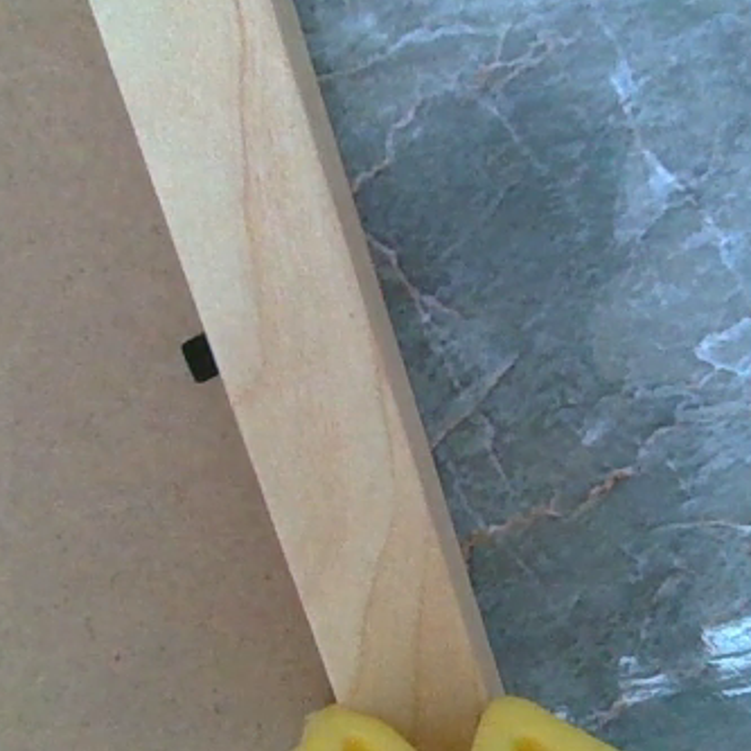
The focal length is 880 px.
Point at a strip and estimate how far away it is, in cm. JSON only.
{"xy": [271, 296], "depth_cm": 8.1}
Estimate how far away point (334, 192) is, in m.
0.080
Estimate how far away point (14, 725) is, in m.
0.108
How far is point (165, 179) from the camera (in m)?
0.079
